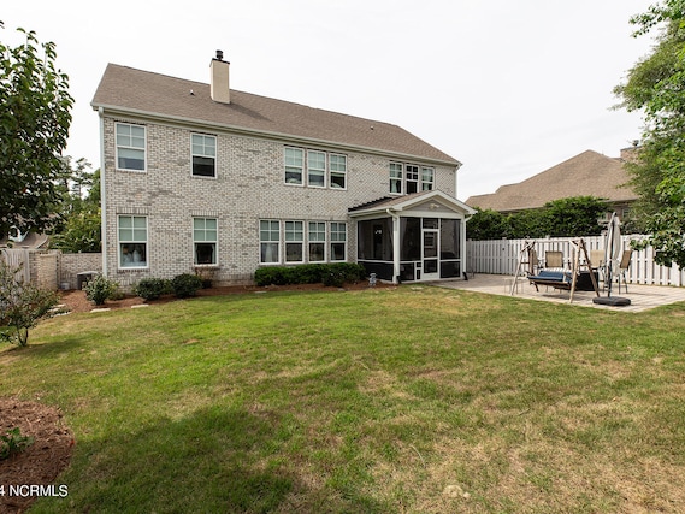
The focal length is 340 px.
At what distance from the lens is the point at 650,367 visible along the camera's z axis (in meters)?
4.38

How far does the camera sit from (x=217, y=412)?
3.34m

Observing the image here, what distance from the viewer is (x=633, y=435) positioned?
286cm

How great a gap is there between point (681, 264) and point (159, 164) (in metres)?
13.7

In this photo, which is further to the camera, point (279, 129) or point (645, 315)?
point (279, 129)

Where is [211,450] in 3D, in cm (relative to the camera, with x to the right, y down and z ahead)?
(-105, 155, 273)

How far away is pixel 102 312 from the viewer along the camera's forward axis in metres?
8.97

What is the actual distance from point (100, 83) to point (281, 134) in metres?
6.62

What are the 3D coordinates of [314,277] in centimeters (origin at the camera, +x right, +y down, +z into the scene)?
(-112, 83, 1385)

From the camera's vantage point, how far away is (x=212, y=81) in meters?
14.9

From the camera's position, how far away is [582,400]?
11.6ft

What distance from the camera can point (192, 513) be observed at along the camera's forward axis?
209cm

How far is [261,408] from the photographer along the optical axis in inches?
135

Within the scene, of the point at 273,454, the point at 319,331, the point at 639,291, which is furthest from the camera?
the point at 639,291

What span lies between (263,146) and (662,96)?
12.4 m

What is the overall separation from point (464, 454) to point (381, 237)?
1237cm

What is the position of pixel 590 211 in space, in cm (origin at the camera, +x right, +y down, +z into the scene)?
(1194, -221, 1609)

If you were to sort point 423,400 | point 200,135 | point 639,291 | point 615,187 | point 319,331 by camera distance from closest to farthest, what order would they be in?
1. point 423,400
2. point 319,331
3. point 639,291
4. point 200,135
5. point 615,187

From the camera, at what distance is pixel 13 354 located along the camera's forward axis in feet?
18.1

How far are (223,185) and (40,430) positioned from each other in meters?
11.2

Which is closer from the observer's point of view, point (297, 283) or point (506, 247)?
point (297, 283)

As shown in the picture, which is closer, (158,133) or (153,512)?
(153,512)

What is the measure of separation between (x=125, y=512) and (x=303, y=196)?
1349 centimetres
